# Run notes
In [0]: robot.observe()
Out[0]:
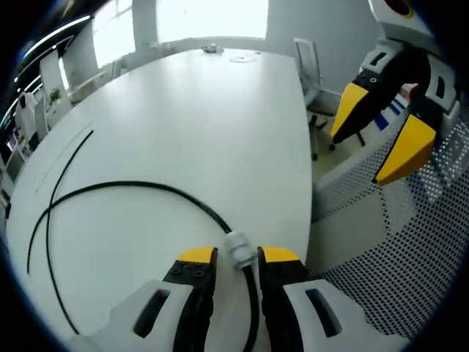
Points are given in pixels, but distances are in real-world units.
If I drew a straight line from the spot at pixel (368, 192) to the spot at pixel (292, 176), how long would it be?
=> 9.6 centimeters.
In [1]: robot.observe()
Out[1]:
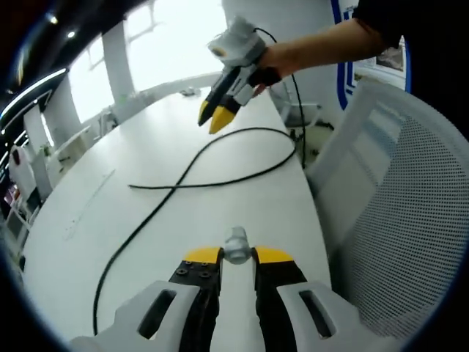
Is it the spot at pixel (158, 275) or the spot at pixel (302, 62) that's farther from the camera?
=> The spot at pixel (302, 62).
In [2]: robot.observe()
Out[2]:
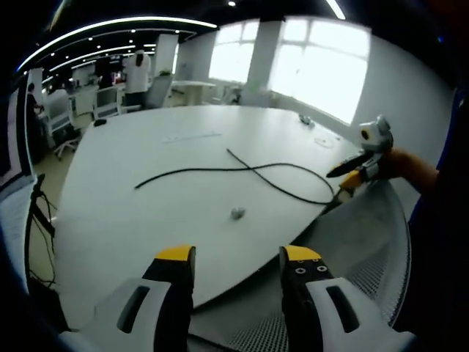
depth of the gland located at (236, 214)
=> 36.0 centimeters.
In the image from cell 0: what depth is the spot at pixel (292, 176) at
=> 18.3 centimeters.
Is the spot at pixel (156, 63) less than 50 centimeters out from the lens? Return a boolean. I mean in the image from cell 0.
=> False
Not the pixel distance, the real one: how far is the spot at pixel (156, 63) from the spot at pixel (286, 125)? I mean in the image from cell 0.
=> 116.7 centimeters.
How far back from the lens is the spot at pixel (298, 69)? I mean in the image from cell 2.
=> 192.2 centimeters.
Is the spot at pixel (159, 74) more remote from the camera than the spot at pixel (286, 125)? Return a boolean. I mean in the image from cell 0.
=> True
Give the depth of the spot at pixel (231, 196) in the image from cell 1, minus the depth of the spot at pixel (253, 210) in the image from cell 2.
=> -11.7 centimeters.
